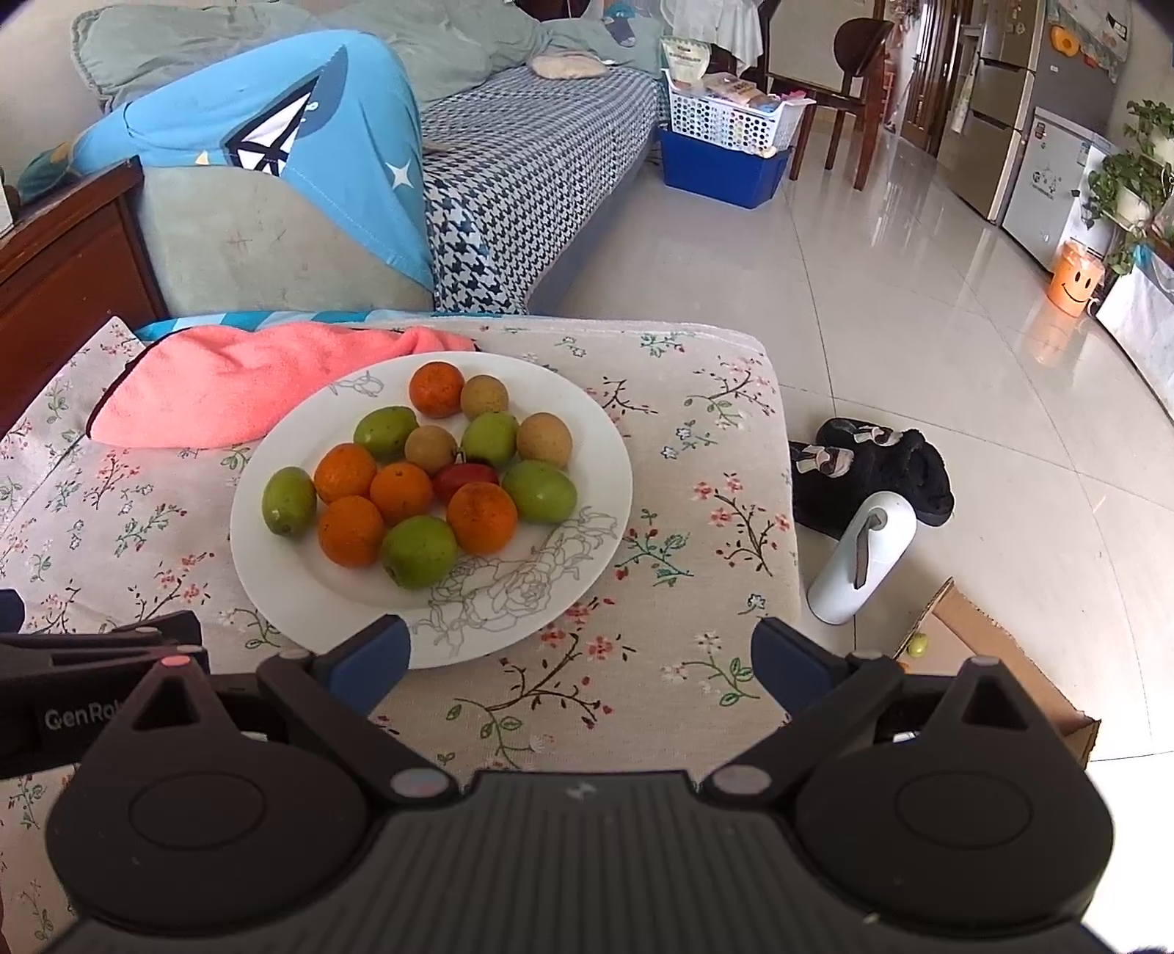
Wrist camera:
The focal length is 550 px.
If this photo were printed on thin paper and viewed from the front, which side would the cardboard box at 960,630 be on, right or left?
Right
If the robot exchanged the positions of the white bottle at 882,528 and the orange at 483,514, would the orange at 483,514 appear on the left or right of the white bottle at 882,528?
Right
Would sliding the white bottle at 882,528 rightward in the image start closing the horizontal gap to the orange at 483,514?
No
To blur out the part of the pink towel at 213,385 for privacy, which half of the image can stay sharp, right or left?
Right
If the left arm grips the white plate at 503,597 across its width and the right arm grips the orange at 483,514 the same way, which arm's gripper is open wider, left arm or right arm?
Left arm
